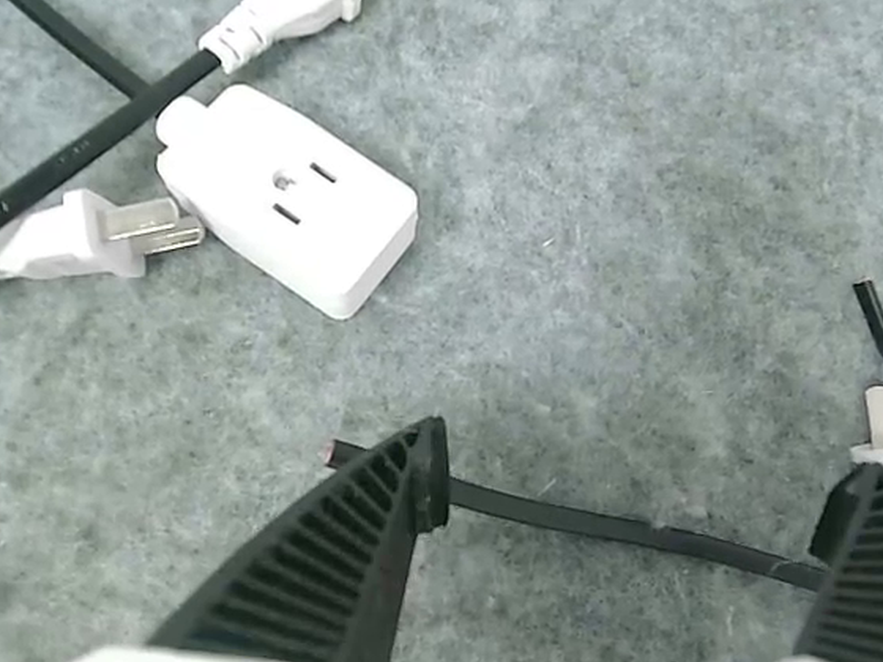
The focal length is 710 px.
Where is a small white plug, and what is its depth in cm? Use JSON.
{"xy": [81, 237], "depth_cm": 14.0}
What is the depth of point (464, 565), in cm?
16.1
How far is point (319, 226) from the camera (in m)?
0.150
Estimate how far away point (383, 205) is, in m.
0.154
